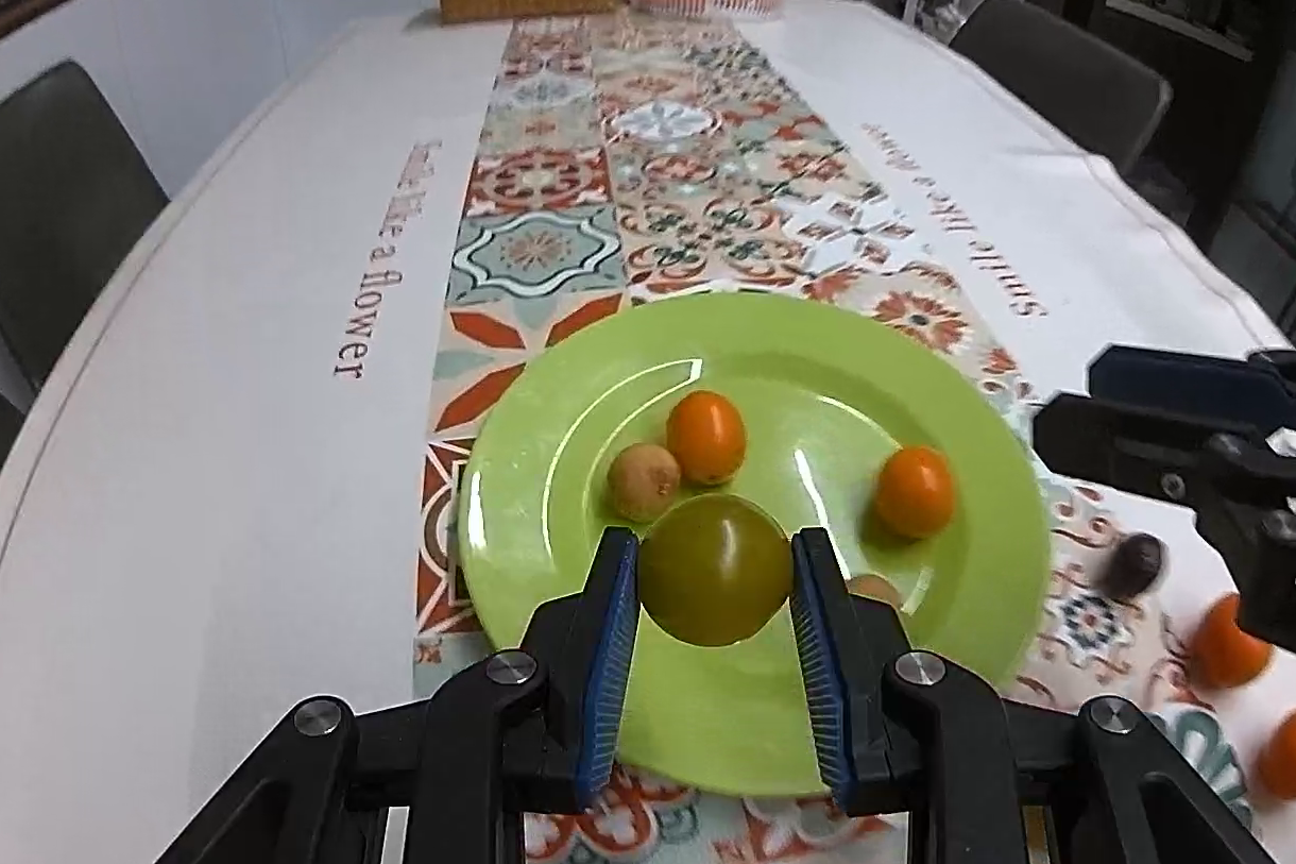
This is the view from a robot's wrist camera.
### Of the two, the green plate and the green fruit, which one is farther back?
The green plate

### How broad is the green fruit? No need to be exact.
Around 3 centimeters

### Between the green fruit @ (718, 561) and the green plate @ (830, 389), what's the distance? No need to be exact.
Around 18 centimeters

